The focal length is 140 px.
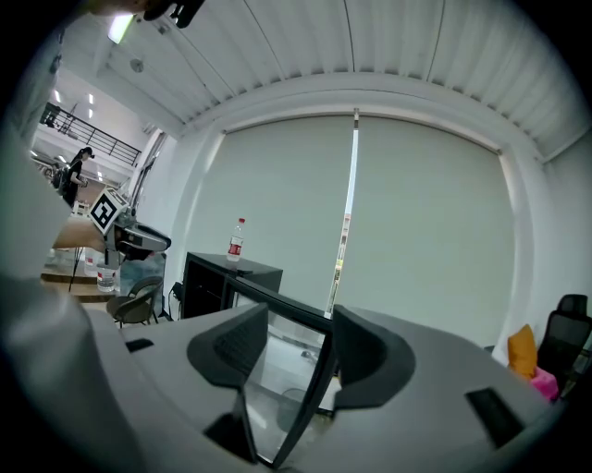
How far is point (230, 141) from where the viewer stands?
59.07 inches

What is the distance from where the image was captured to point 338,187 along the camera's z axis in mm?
1014

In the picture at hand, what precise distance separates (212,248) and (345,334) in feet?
5.070

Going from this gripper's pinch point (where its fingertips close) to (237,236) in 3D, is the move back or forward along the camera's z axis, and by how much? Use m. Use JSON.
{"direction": "forward", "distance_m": 0.577}

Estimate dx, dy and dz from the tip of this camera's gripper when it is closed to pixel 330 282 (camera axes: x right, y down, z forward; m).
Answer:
(0.220, 0.259, 0.834)

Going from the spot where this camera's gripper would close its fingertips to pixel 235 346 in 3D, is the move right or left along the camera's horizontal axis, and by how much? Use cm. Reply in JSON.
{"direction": "left", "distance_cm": 2.9}

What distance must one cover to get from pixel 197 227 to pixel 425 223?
2.183 m

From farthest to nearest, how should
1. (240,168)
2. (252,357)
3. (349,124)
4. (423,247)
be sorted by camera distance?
(240,168) > (349,124) > (423,247) > (252,357)

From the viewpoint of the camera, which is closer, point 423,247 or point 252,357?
point 252,357

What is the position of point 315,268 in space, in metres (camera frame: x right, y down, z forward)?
(0.113, 0.221, 0.986)

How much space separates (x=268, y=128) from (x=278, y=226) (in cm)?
118.0

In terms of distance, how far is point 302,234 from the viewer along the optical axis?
3.437 ft

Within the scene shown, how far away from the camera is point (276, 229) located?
3.659ft

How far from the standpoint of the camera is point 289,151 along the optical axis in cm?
119.2

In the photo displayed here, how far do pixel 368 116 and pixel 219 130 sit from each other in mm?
1892

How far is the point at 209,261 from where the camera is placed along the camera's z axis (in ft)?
1.715

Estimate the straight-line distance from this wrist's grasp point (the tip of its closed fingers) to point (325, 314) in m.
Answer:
0.228

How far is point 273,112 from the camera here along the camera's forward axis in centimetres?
122.9

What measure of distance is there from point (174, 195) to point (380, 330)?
2199mm

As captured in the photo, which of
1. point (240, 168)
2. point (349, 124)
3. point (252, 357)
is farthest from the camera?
point (240, 168)

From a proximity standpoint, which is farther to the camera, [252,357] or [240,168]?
[240,168]

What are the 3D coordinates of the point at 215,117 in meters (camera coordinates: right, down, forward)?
(-1.173, -1.656, 1.395)

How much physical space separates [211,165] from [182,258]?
1233 mm

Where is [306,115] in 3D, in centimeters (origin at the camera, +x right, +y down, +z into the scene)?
(6.7, -127.6, 119.0)

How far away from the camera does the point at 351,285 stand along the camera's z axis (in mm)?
895

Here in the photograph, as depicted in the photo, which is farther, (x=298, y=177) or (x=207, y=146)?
(x=207, y=146)

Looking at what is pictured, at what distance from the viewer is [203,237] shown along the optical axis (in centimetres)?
136.6
